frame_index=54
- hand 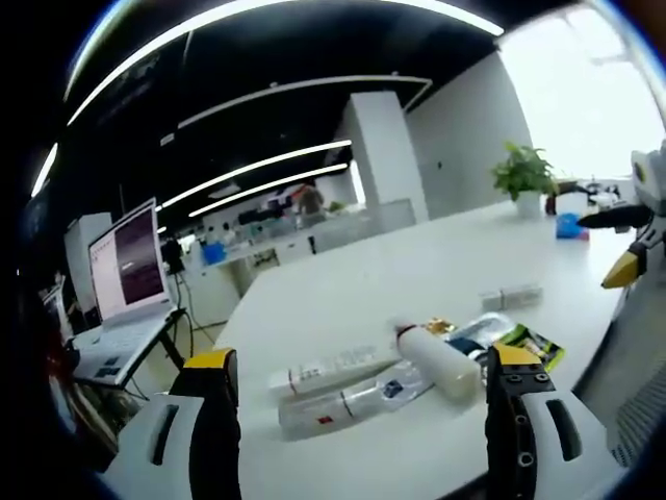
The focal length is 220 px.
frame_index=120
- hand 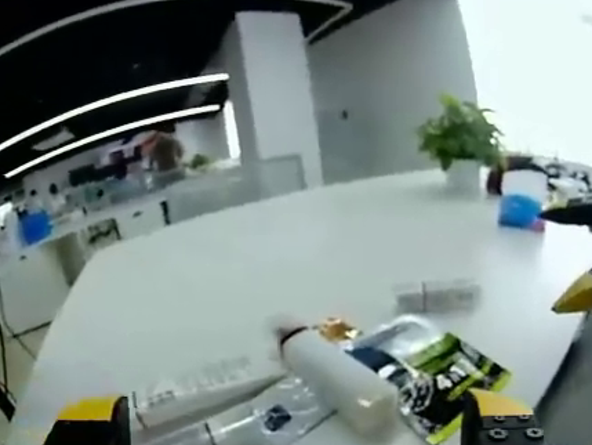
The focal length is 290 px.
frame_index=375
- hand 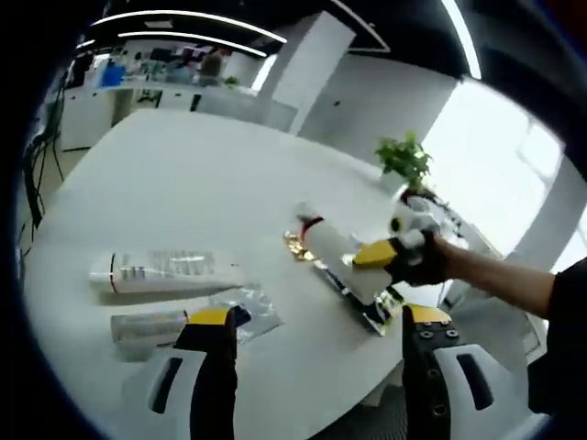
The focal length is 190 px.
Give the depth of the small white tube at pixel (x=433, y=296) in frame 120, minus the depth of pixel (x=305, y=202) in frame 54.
-371.5 cm

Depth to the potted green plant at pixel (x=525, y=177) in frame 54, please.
71.9 cm

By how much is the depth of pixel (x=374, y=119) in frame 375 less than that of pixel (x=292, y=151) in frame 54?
185.1 cm

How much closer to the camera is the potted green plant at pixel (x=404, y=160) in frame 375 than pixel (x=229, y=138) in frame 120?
427.0 cm

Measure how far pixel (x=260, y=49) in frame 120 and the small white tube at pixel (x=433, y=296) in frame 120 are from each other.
285.3 cm

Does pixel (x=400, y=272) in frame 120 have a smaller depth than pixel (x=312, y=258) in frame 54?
yes

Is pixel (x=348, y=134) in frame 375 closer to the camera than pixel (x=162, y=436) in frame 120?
no

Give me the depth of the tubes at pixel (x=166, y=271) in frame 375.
15.2 cm

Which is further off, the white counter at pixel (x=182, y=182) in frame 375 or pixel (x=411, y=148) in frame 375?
pixel (x=411, y=148) in frame 375

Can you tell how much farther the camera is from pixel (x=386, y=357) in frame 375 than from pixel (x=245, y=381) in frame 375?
8.5 cm

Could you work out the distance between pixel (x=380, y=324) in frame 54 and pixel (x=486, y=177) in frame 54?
269.6 cm

